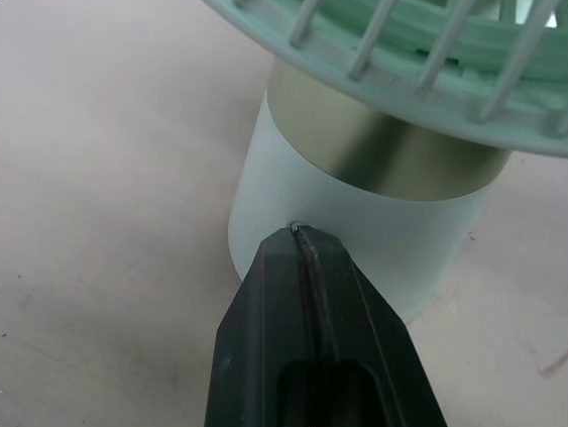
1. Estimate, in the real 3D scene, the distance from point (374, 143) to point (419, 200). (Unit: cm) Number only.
1.7
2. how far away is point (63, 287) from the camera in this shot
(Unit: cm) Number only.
11.9
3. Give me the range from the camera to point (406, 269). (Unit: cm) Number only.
10.3
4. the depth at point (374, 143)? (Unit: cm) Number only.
8.1
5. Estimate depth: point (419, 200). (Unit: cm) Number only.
8.8
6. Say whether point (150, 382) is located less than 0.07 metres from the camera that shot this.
No.
